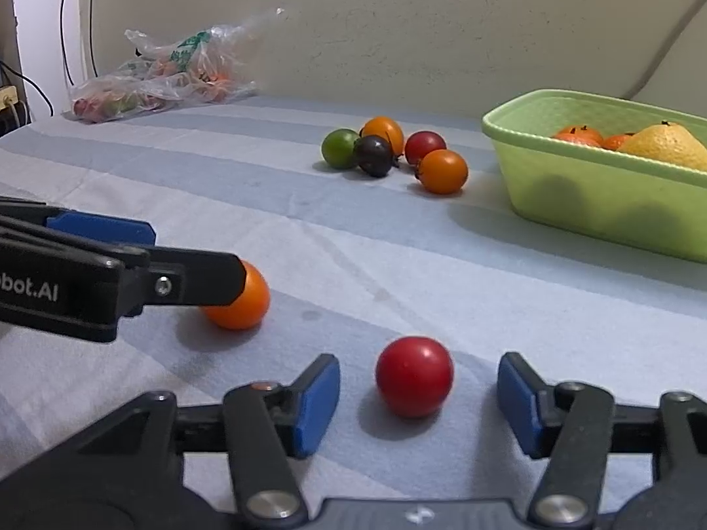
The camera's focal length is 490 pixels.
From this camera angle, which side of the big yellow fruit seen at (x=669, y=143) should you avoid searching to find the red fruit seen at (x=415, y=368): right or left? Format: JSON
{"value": "right"}
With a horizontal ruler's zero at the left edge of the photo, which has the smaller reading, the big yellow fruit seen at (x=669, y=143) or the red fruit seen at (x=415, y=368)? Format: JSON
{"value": "the red fruit"}
